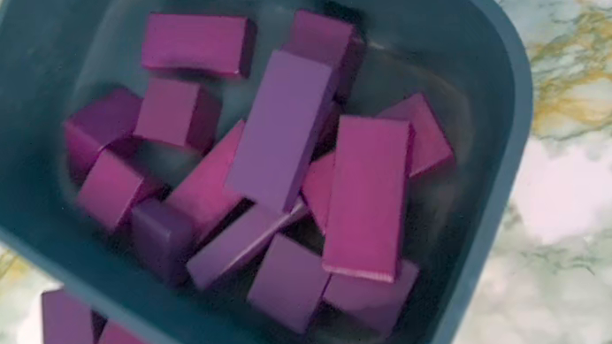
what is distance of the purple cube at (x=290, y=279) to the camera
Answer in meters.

0.249 meters

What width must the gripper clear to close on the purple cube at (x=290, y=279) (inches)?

1.1 inches

